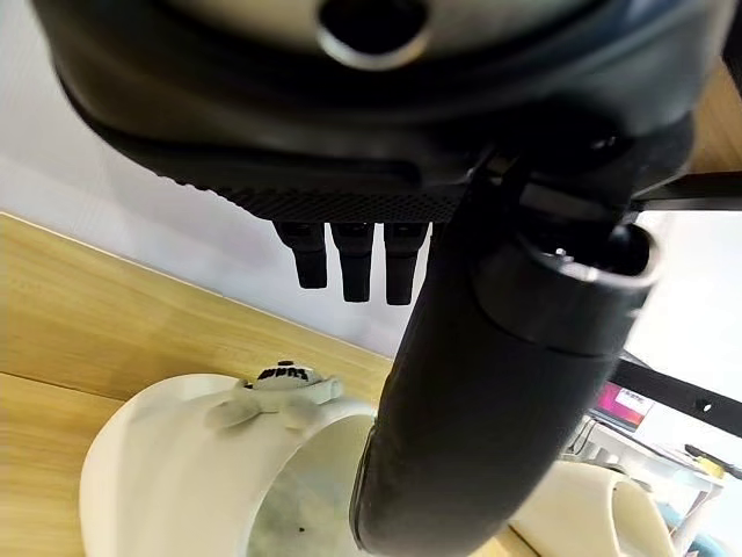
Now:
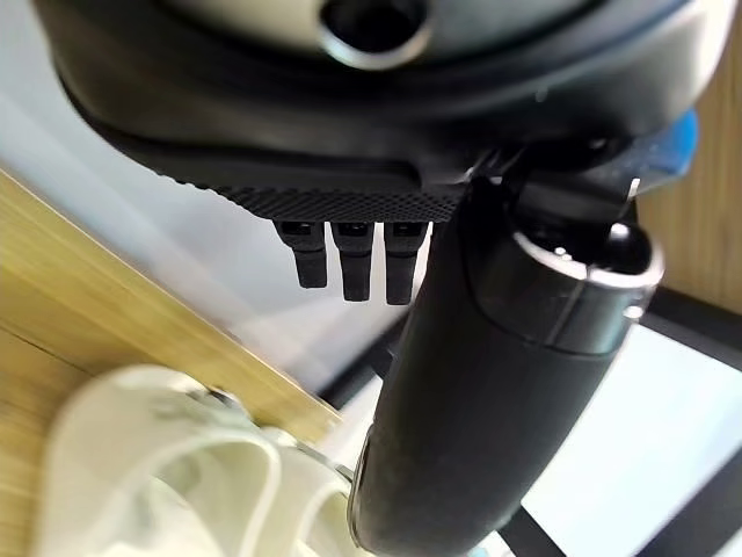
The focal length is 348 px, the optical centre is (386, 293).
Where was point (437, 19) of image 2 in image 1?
on the gripper
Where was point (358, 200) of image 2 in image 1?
on the gripper
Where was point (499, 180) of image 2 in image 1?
on the gripper
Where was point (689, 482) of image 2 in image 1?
out of view
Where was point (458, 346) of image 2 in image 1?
on the gripper
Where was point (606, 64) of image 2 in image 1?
on the gripper
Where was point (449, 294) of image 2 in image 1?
on the gripper
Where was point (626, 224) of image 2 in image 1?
on the gripper
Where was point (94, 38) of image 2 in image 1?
on the gripper
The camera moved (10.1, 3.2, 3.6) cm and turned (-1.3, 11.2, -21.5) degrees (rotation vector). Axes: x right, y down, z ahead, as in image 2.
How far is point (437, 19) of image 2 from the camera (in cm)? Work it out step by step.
In image 1: it moves with the camera, so can't triangulate
Depth by eye ≈ 3.6 cm
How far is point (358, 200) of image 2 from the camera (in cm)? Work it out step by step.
In image 1: it moves with the camera, so can't triangulate
Depth by eye ≈ 8.2 cm
